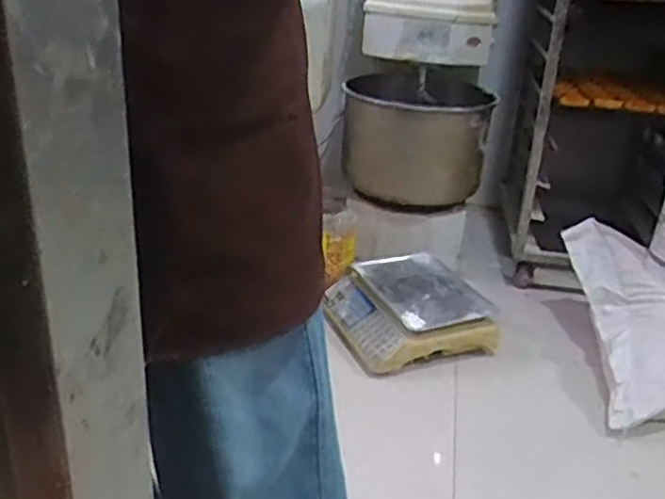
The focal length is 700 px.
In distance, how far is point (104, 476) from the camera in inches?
8.29

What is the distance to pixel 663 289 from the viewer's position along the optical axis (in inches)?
62.25

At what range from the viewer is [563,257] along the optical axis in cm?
181.8

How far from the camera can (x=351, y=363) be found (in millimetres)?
1616

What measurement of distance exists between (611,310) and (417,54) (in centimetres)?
81.6

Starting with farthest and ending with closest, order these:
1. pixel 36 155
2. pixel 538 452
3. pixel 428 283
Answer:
pixel 428 283
pixel 538 452
pixel 36 155

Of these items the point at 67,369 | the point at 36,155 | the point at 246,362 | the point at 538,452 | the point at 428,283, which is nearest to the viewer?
the point at 36,155

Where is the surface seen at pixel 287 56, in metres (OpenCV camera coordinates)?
(-0.042, -0.181, 0.653)

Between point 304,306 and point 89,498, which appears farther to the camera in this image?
point 304,306

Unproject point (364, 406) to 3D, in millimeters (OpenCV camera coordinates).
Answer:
(71, 345, 1531)

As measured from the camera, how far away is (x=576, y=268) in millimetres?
1799

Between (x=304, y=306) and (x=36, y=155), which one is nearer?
(x=36, y=155)

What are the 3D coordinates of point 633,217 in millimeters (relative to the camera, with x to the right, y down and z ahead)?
(991, -107, 2293)

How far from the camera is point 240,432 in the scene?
0.68 m

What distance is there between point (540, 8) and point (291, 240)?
148.1 centimetres

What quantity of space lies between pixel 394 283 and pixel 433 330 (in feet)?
0.80

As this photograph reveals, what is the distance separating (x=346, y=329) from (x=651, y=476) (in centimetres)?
71.3

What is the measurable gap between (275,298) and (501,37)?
1.59 metres

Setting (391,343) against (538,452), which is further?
(391,343)

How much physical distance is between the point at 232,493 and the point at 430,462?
82.1 cm

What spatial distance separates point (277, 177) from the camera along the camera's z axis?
26.67 inches

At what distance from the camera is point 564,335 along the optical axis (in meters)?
1.75

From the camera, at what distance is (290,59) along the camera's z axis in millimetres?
658
